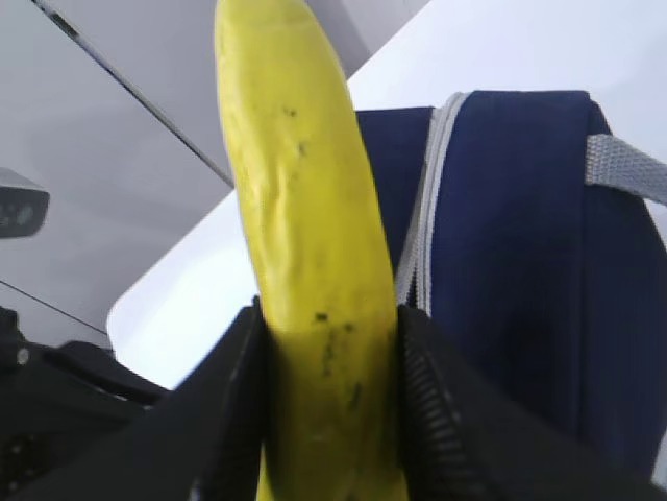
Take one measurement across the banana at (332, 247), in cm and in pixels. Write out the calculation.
True size ≈ 2.8 cm
Edges: (250, 256), (385, 242)
Apparent size = √((385 - 250)² + (256 - 242)²) = 136 px
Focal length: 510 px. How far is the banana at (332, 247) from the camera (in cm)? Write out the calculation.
Distance = focal length × true size / apparent size = 510 × 2.8 / 136 = 10.5 cm
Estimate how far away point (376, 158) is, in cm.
20.4
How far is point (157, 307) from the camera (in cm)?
58.0
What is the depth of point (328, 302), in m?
0.10
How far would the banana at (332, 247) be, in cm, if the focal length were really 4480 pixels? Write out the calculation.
Distance = focal length × true size / apparent size = 4480 × 2.8 / 136 = 92.2 cm
